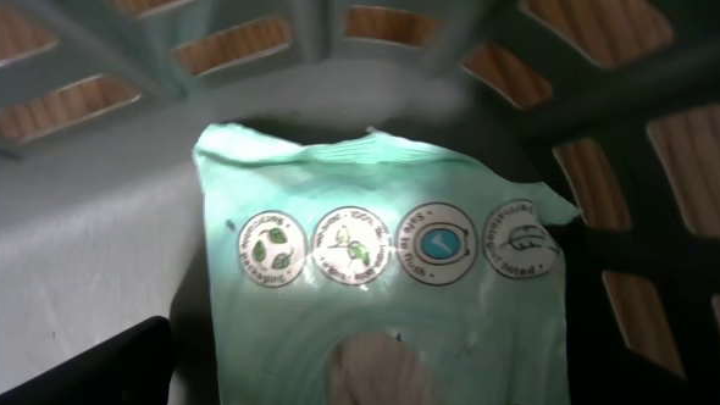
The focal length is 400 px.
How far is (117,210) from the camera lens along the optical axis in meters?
0.09

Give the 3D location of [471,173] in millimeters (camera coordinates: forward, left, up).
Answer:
(71, -20, 5)

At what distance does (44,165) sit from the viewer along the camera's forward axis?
0.09 metres

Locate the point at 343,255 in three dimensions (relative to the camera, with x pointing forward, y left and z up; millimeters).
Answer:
(71, 3, -9)

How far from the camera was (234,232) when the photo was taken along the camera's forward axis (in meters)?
0.08

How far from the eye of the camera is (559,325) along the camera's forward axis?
2.85 inches

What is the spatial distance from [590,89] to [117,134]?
0.09 meters

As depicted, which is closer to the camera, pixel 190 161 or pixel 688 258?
pixel 688 258

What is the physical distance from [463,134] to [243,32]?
52 mm

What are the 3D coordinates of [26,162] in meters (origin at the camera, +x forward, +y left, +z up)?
(0.084, 0.071, 0.008)

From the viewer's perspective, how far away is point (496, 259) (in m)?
0.07

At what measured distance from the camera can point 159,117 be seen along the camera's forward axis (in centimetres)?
8.6

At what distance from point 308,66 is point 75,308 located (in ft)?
0.26

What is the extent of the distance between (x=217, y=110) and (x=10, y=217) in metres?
0.05

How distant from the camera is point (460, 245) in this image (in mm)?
69

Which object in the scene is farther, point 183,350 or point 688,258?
point 183,350

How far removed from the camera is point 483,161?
3.65 inches

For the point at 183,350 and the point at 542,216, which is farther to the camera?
the point at 183,350

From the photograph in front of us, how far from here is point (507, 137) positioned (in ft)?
0.30

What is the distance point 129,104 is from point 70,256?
4.2cm

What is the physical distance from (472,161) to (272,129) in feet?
0.15
